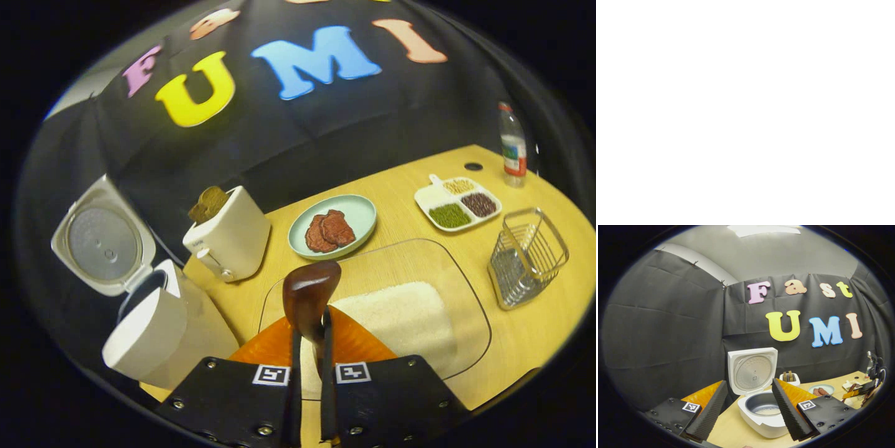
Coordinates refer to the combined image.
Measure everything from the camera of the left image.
From where this photo was taken, how far away is the wooden spoon at (310, 292), in millimeters? -> 90
Order the spot at pixel (391, 237) and the green plate at (362, 214) by distance to the camera: which is closest? -> spot at pixel (391, 237)
Give me the depth of the spot at pixel (394, 89). In millimeters, please. -> 428
Which sits in front relative to the camera, the spot at pixel (447, 136) or the white toaster at (231, 237)? -> white toaster at (231, 237)
Depth to the spot at pixel (172, 277), please. In millimeters, please. -> 284
quick q: the spot at pixel (383, 203) under 700 millimeters from the cam? Yes or no? -> yes
how far away is the wooden spoon at (310, 292) from the green plate at (362, 214)
In millimeters, please. -> 380
Next, the distance between the white toaster at (231, 237) and the spot at pixel (394, 89). In millimeters, please. -> 671
